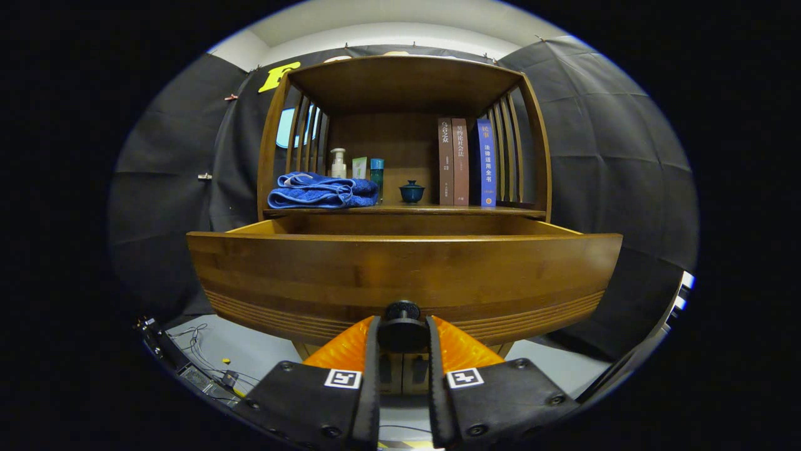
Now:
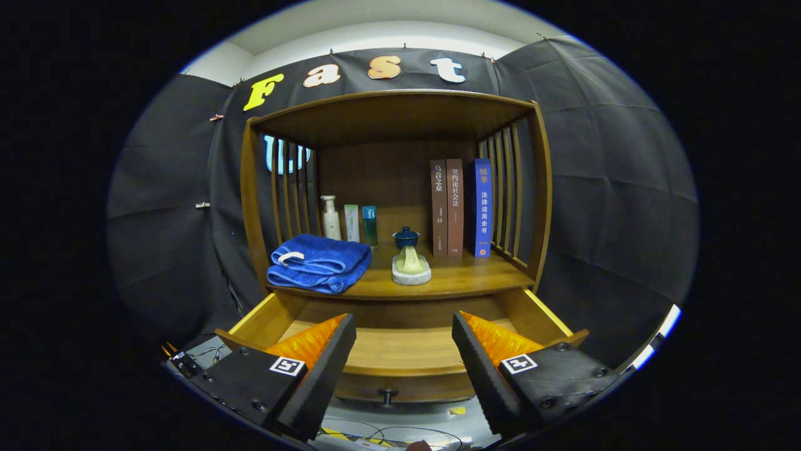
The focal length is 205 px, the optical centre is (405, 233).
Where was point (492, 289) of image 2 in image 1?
[502, 212]
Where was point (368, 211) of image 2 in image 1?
[376, 162]
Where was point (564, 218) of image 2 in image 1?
[563, 196]
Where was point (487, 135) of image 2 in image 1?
[487, 108]
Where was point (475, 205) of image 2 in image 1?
[479, 157]
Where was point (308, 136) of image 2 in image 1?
[329, 96]
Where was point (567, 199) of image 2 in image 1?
[564, 177]
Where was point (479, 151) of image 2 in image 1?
[480, 124]
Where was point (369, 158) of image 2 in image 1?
[379, 125]
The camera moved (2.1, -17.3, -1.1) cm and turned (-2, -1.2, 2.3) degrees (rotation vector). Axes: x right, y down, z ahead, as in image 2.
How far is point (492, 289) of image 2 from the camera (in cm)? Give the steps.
In image 1: (502, 212)
Lens distortion: too large to triangulate
Depth ≈ 32.5 cm
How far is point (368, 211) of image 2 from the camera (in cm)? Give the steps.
In image 1: (376, 162)
Lens distortion: too large to triangulate
Depth ≈ 53.9 cm
